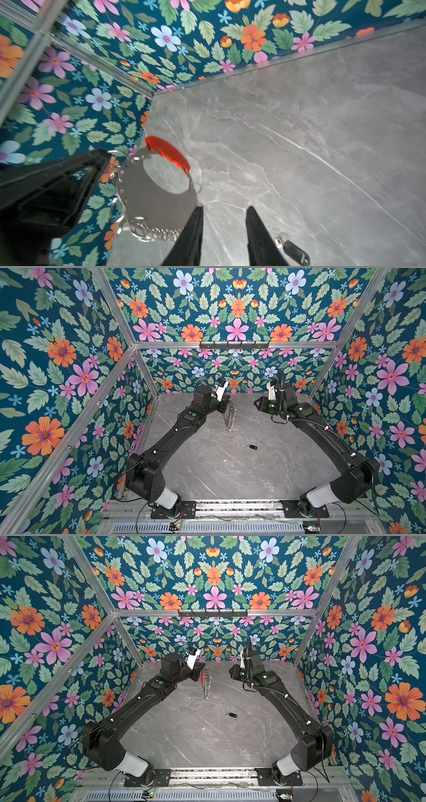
Input: What left-right and up-down translation of the end effector aligns it with the black key tag @ (296,252), leaving depth alone, in m?
Output: right 0.14 m; down 0.25 m
Input: Along the approach direction, how far is the black key tag @ (296,252) past the fingertips, in m?
Output: about 0.09 m
